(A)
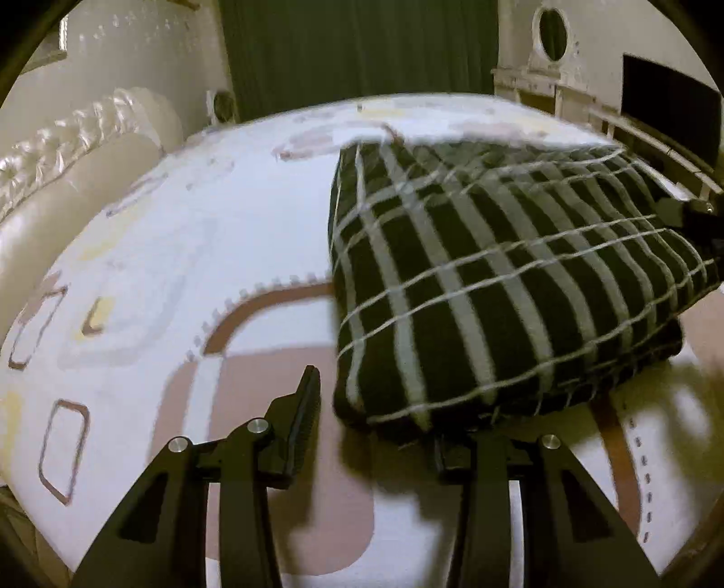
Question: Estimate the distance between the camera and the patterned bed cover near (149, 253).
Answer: 283 millimeters.

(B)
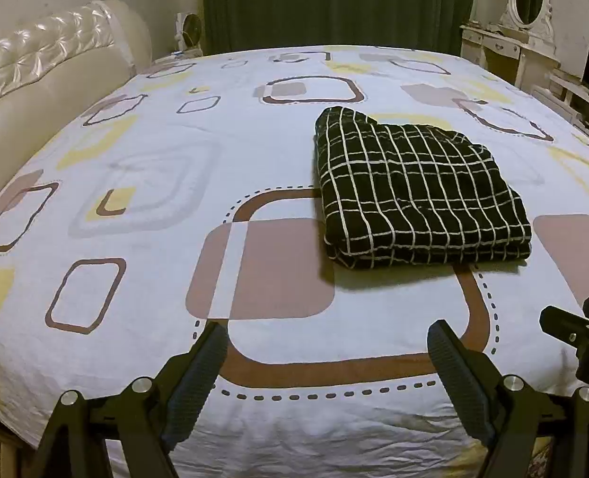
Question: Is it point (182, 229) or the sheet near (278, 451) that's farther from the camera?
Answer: Point (182, 229).

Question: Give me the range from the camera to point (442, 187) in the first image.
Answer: 131 millimeters.

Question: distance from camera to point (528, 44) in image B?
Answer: 1381 millimeters.

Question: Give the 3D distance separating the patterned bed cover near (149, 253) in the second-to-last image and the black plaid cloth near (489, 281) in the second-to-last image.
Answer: 385 millimeters.

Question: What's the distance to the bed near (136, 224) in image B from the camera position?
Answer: 325 millimeters.

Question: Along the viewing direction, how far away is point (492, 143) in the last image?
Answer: 421 millimeters.

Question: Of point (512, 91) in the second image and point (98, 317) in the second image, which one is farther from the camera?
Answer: Point (512, 91) in the second image.

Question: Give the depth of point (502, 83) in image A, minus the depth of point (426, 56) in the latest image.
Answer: 704 millimeters.

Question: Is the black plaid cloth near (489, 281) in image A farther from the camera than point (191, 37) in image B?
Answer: No.

